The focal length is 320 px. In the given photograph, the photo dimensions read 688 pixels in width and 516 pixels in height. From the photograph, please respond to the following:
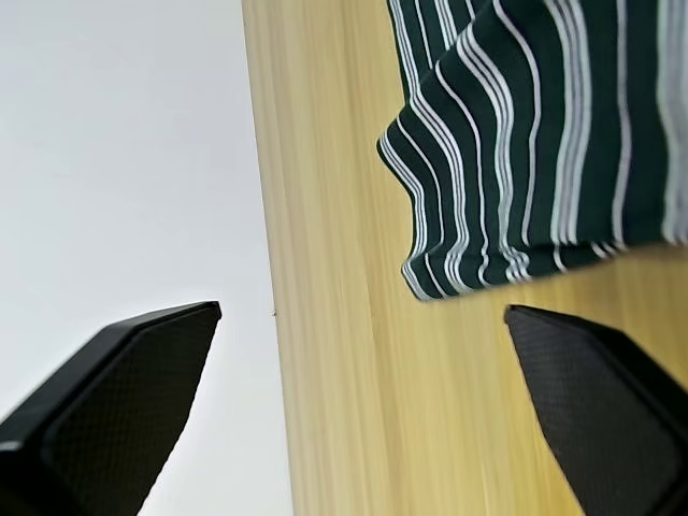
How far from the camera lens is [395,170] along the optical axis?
0.25m

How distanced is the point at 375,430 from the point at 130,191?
22.69 inches

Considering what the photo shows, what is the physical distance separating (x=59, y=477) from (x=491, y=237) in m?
0.18

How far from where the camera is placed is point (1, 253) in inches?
19.27

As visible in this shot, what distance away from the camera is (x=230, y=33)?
66.2cm

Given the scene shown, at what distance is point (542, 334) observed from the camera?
0.08 metres

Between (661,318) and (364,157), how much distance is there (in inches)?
9.39

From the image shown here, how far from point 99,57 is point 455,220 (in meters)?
0.72

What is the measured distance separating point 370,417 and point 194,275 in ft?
1.49

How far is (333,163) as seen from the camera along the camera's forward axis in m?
0.35

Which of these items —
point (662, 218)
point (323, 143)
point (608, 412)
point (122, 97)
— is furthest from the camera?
point (122, 97)

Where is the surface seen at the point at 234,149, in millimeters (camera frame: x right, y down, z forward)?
(-229, -260, 655)

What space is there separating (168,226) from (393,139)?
0.52 metres

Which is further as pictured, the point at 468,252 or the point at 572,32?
the point at 468,252

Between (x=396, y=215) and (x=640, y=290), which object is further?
(x=396, y=215)

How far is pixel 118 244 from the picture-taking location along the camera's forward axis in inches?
22.35

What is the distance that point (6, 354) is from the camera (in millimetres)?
491

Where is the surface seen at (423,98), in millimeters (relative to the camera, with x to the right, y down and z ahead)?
(47, -114, 205)

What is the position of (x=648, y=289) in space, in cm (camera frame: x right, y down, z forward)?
(11.3, 0.4, 12.2)

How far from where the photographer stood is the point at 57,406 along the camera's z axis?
4.6 centimetres

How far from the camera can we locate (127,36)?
0.59 m

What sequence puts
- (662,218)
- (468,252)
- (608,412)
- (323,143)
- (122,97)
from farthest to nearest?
1. (122,97)
2. (323,143)
3. (468,252)
4. (662,218)
5. (608,412)

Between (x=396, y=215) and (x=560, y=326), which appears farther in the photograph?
(x=396, y=215)
